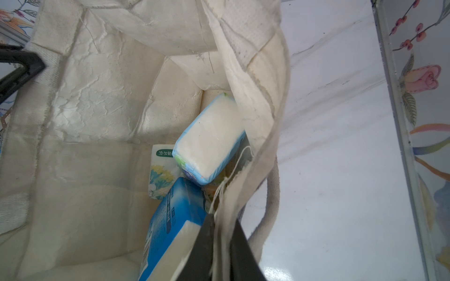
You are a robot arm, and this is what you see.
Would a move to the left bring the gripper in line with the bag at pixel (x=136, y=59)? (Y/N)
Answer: Y.
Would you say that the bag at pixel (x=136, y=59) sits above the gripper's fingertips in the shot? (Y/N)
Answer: Y.
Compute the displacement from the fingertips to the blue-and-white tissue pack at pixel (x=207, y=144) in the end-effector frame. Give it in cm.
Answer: Left by 1.5 centimeters, then up by 0.2 centimeters, then forward by 8.6 centimeters.
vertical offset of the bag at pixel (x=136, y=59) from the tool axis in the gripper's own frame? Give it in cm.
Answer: Up by 7.9 centimeters.
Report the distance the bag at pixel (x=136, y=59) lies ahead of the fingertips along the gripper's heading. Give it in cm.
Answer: 15.4 centimeters.
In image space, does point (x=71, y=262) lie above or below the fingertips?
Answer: Below.
